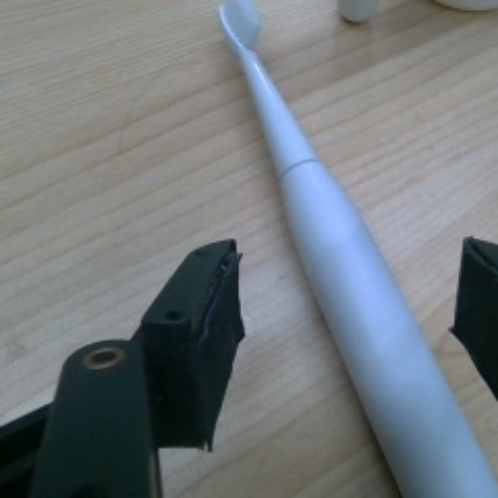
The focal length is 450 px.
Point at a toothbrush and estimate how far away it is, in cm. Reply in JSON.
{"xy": [438, 463], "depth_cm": 11.6}
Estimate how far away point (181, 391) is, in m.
0.072
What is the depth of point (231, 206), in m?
0.161
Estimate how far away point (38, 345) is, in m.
0.138
